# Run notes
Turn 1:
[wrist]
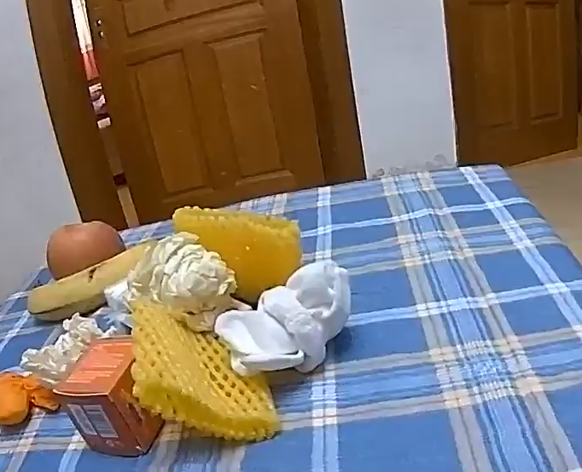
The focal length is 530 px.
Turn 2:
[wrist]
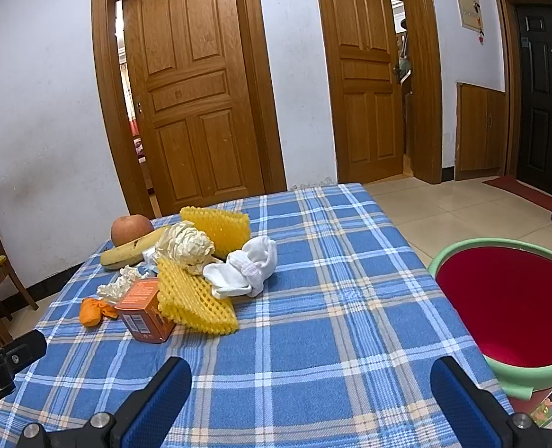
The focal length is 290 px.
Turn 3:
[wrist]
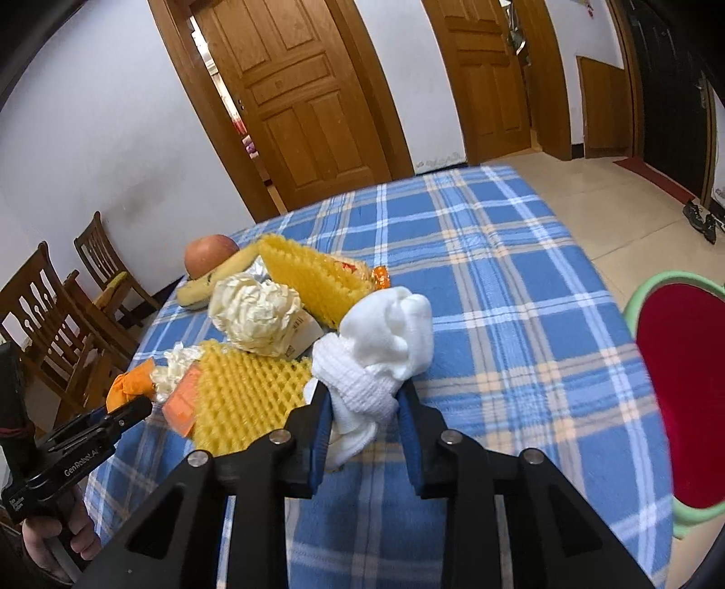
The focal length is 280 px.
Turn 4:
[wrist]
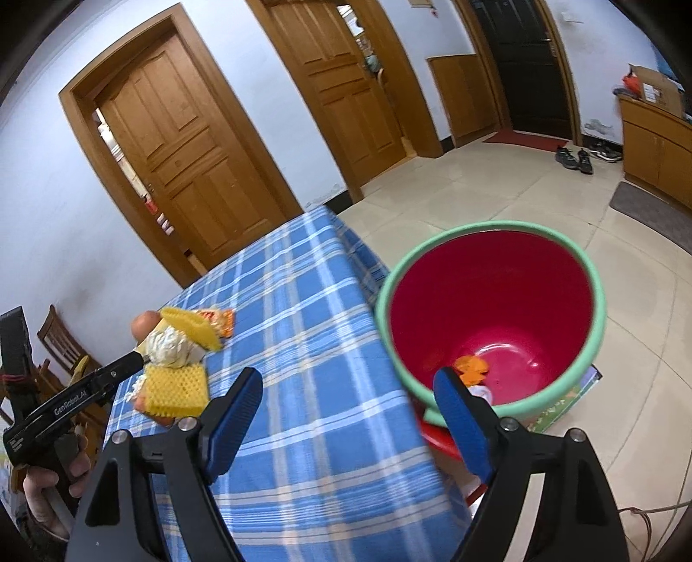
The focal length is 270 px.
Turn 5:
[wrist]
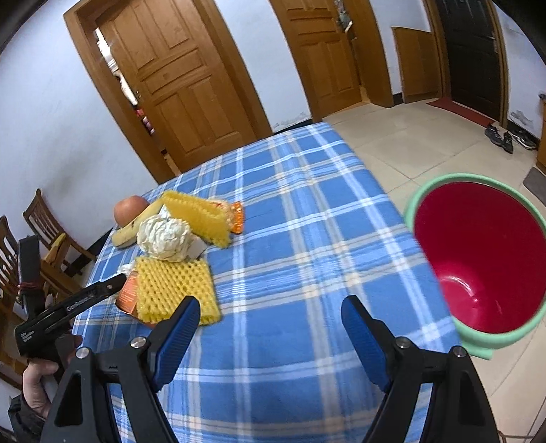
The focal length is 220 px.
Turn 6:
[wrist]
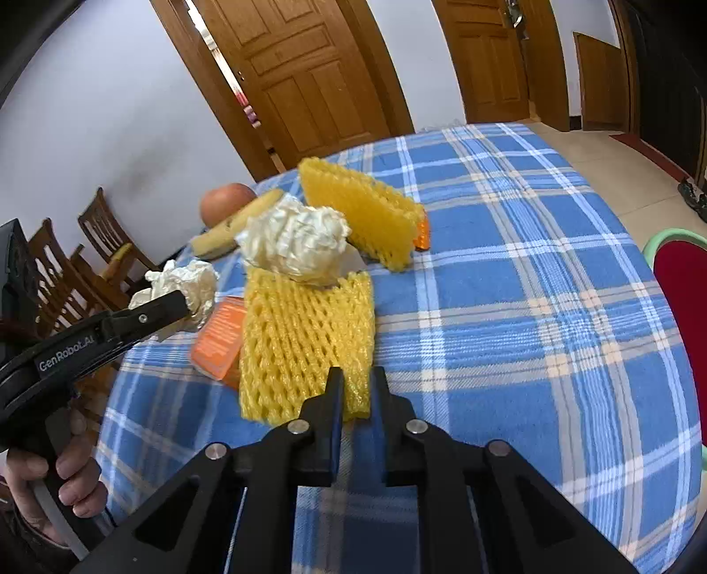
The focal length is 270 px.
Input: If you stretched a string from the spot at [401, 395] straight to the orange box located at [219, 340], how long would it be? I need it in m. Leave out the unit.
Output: 0.103
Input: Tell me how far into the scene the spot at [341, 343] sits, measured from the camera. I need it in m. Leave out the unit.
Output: 0.137
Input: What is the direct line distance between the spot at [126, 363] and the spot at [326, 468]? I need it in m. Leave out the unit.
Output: 0.347
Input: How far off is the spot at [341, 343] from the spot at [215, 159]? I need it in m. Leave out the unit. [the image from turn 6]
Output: 1.626
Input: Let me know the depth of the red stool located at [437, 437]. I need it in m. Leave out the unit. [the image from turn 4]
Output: 0.205
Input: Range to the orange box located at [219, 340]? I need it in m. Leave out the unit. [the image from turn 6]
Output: 0.137
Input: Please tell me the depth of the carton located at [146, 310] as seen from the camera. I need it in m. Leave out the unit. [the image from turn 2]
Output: 0.234
